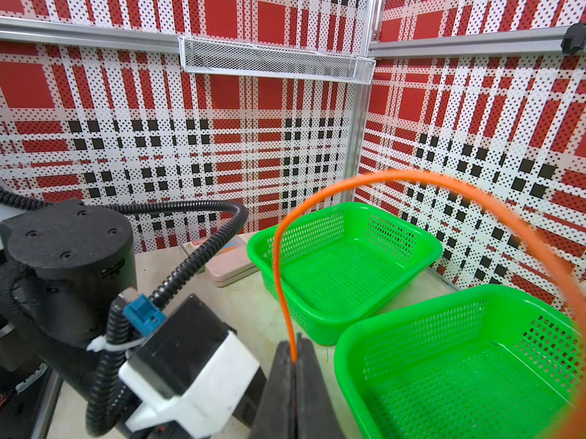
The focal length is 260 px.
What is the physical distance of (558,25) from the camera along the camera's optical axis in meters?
0.39

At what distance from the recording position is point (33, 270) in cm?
14.0

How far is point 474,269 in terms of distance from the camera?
59.1cm

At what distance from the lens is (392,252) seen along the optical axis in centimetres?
64.7

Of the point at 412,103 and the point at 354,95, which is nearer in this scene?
the point at 412,103

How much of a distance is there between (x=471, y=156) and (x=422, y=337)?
1.232 ft

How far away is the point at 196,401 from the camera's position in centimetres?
10.2

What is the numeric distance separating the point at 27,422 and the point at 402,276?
55.2cm

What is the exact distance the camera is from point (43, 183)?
1.759 ft

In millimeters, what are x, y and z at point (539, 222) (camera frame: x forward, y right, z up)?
(467, 448, -5)

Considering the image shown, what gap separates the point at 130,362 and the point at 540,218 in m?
0.63

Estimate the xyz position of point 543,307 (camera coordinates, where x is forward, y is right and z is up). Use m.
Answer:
(0.407, 0.396, -0.130)

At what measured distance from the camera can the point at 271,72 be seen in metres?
0.60

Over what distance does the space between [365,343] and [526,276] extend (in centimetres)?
38.8

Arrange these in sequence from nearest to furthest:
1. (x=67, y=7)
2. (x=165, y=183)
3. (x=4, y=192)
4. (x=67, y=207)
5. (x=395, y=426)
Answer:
(x=67, y=207) → (x=4, y=192) → (x=395, y=426) → (x=67, y=7) → (x=165, y=183)

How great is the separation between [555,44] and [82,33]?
774 millimetres

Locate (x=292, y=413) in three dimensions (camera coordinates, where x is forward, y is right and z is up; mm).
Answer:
(74, 0, -52)

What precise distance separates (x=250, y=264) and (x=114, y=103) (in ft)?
1.40

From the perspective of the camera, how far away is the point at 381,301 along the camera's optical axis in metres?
0.41

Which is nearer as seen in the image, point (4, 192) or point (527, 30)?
point (4, 192)

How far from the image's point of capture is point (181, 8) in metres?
0.51

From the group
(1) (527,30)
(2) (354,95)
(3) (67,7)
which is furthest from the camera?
(2) (354,95)

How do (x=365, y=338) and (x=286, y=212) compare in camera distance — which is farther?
(x=286, y=212)
